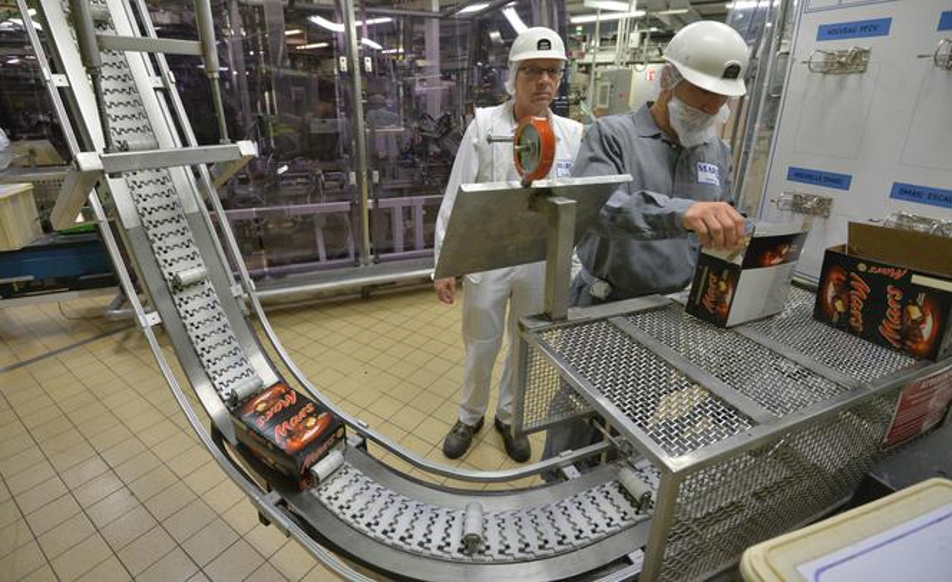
the white trousers @ (491,334) camera range	2.70 m
nearest to cam (the jacket sleeve @ (455,181)|the white hard hat @ (710,56))	The white hard hat
sensor-to-white face mask @ (694,122) distance	1.77 m
z offset pixel (796,112) from the cardboard box @ (747,275)	1.45 m
closest between pixel (751,320) and pixel (111,496)	Pixel (751,320)
distance from camera to pixel (119,98)	1.98 m
pixel (751,320) → the jacket sleeve @ (455,181) length	1.51 m
distance from the cardboard box @ (747,275) to the white face mask @ (694,122)	0.65 m
